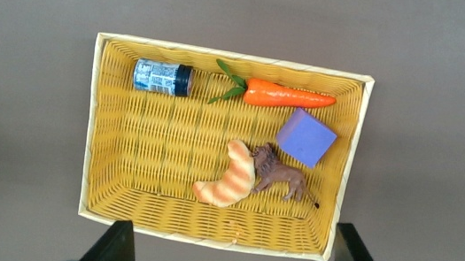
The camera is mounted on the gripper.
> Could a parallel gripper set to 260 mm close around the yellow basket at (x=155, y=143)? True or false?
False
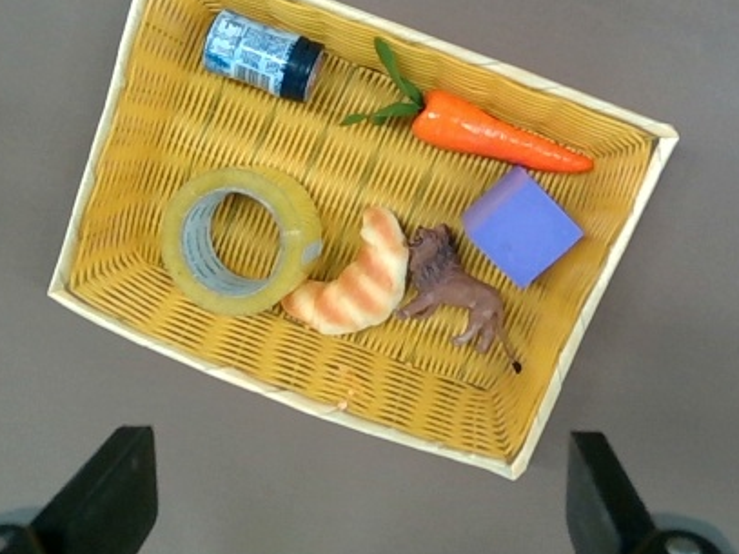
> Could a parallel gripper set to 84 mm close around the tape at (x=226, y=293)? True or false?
False
